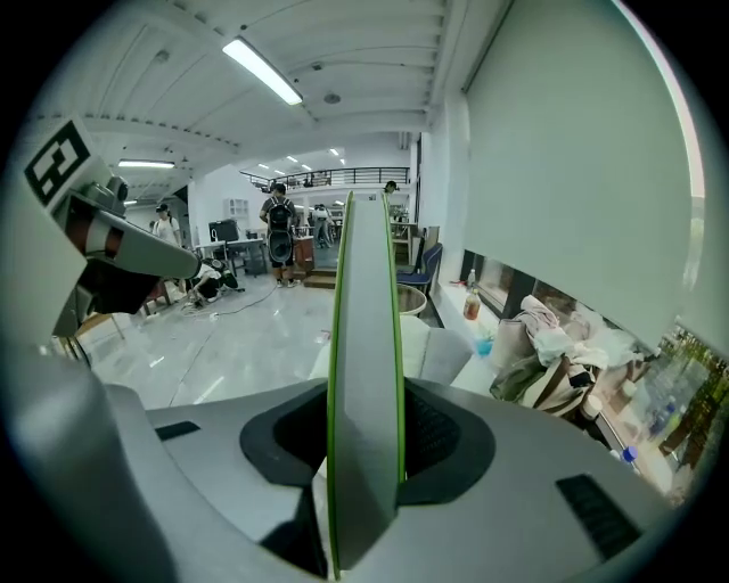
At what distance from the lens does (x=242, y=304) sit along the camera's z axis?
84.76 inches

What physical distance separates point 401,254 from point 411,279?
1595 millimetres

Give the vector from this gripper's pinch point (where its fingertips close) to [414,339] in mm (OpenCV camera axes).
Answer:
(261, 207, 784)

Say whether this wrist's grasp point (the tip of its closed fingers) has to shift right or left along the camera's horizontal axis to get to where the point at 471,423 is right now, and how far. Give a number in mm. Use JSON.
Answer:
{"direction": "right", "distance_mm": 46}

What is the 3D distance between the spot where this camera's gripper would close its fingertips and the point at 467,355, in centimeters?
87.8

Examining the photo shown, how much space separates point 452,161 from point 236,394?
9.067 feet

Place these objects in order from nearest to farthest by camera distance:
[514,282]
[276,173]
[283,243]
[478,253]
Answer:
[514,282] < [478,253] < [283,243] < [276,173]

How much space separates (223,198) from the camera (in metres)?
3.234

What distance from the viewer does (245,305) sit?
2.135 m

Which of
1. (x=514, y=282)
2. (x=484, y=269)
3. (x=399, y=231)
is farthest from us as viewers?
(x=399, y=231)

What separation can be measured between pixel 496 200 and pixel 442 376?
123.7 centimetres

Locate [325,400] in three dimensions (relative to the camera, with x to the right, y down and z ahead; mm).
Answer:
(-21, 54, 75)

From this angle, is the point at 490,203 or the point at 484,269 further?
the point at 484,269

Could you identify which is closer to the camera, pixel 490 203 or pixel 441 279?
pixel 490 203

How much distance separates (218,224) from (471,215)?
16.668 ft

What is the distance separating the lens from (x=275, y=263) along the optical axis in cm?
261.4

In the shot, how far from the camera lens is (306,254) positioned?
120.15 inches

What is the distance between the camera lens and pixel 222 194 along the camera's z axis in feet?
10.413

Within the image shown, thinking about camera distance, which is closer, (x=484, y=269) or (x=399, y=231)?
(x=484, y=269)

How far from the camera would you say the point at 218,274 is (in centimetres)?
227.5

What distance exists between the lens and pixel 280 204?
7.229ft

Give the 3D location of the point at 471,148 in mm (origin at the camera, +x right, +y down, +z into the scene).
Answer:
(1042, -1437, 1265)

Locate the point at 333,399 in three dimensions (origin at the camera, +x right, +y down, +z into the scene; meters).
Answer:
(-0.015, 0.048, 0.069)

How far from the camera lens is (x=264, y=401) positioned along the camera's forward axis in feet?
0.213

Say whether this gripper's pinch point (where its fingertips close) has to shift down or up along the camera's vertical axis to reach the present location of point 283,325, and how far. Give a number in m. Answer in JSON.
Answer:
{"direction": "down", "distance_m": 0.310}

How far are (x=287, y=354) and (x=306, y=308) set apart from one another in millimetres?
860

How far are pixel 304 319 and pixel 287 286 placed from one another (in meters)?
1.244
